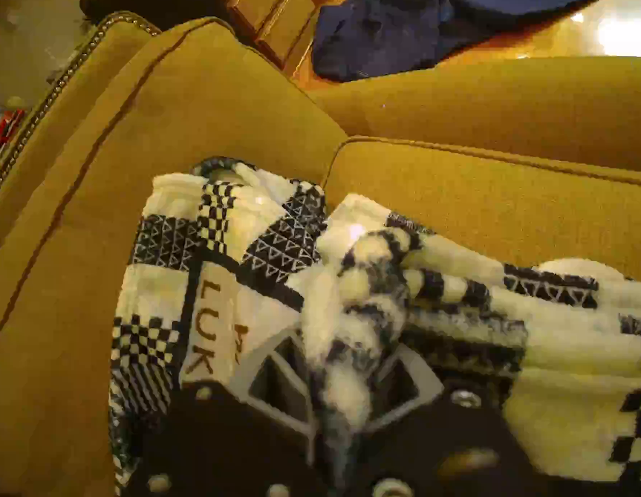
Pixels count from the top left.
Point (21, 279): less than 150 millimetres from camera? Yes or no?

No

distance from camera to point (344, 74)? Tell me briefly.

Along the camera's viewing axis, point (344, 74) is 1565 millimetres out.

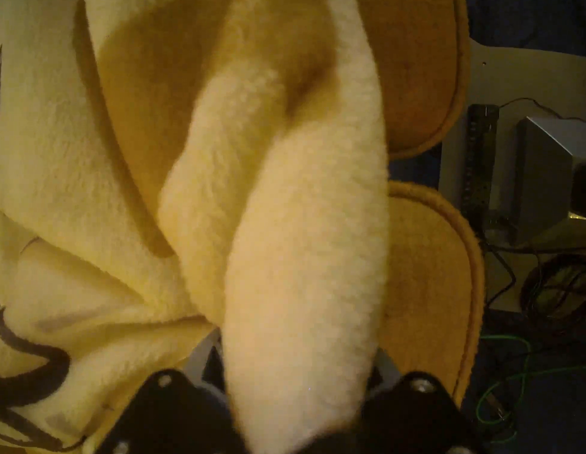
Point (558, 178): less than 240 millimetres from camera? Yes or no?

No

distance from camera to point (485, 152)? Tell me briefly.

Along the camera's viewing axis, point (485, 152) is 526 millimetres out.

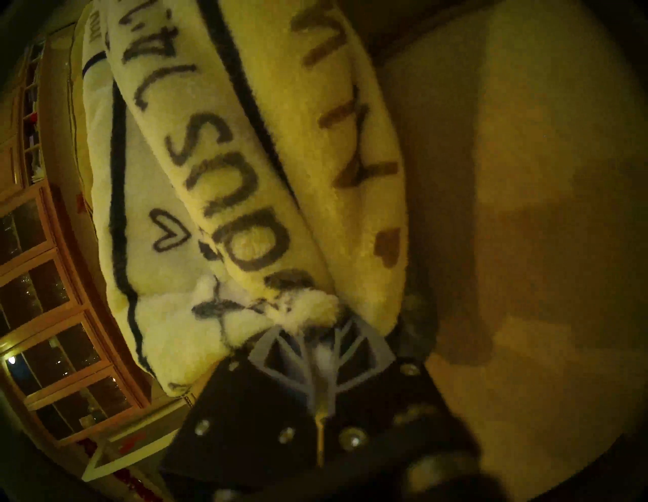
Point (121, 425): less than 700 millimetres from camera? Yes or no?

No

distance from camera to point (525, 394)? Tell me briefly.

Along the camera's viewing axis, point (525, 394) is 87 millimetres out.

